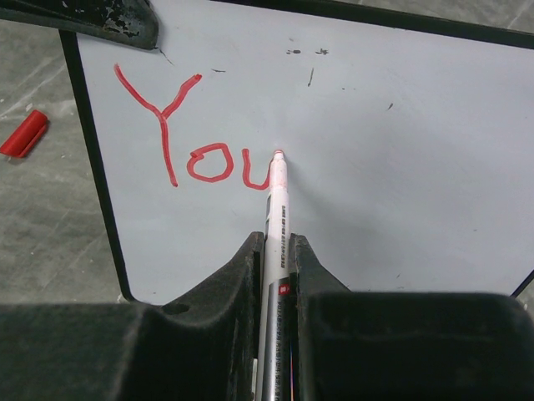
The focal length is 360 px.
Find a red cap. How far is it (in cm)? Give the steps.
Position in the image: (31, 129)
Endpoints: (8, 156), (44, 115)
Apparent size = sqrt((44 - 8)**2 + (156 - 115)**2) = 55 px
True size ~ 4.0 cm
Depth = focal length * true size / apparent size = 360 * 4.0 / 55 = 26.2 cm
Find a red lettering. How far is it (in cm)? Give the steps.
Position in the image: (195, 154)
Endpoints: (187, 169), (231, 158)
Apparent size = sqrt((231 - 187)**2 + (169 - 158)**2) = 45 px
True size ~ 2.4 cm
Depth = focal length * true size / apparent size = 360 * 2.4 / 45 = 19.2 cm
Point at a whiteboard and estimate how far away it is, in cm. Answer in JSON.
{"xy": [458, 141], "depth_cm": 19.0}
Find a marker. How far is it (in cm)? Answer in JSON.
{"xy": [274, 344], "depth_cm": 10.8}
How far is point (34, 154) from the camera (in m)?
0.284
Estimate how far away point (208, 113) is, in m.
0.169
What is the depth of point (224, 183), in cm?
19.6
